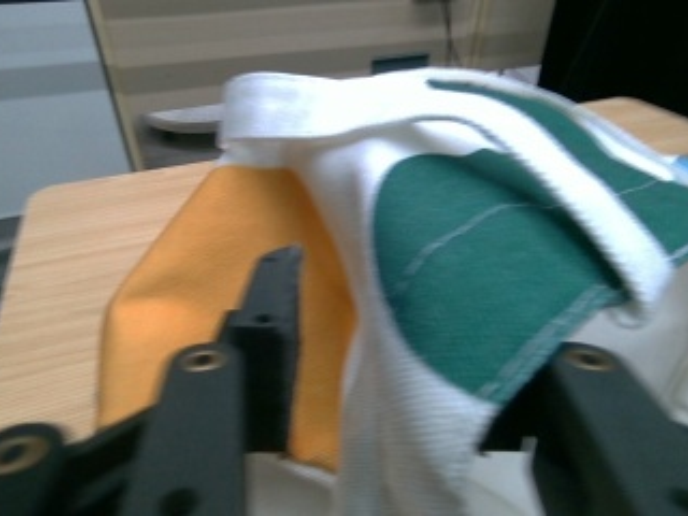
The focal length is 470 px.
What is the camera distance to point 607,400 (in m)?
0.065

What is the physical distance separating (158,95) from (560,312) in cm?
148.0

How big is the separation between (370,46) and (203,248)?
1.500 m

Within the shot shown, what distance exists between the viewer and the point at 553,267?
0.085 meters

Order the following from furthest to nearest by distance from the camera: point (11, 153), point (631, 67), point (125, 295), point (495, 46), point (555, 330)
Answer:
point (495, 46), point (631, 67), point (11, 153), point (125, 295), point (555, 330)

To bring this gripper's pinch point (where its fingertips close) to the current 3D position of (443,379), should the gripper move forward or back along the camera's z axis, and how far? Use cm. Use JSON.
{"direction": "back", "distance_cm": 3.7}

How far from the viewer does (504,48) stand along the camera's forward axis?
1.704 m

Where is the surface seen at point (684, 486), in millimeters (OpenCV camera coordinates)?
(36, 25, 51)

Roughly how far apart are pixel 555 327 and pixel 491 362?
0.012 meters

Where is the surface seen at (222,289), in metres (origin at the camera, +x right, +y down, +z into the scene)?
(-0.048, 0.012, 0.184)

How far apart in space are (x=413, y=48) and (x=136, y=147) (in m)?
0.959

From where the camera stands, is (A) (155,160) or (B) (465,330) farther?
(A) (155,160)

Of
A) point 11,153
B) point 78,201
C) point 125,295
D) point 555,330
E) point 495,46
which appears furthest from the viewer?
point 495,46

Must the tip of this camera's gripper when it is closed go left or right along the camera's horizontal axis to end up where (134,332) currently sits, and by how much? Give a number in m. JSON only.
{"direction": "left", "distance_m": 0.082}

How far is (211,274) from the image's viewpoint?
18.3 cm

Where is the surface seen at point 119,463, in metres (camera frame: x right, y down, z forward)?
(-0.032, 0.029, 0.065)

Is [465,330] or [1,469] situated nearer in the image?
[1,469]

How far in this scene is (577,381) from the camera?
6.9cm

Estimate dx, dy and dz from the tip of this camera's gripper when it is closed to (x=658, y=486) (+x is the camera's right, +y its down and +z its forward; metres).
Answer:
(0.030, 0.017, -0.063)

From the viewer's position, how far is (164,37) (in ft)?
4.158

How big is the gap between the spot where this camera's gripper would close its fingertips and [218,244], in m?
0.090

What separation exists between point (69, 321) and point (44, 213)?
6.36 inches

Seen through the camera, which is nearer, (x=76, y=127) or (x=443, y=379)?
(x=443, y=379)

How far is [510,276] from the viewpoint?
0.273 ft

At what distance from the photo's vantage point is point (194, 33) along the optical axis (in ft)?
4.239

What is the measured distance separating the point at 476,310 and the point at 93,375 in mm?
277

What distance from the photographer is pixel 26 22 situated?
3.596 ft
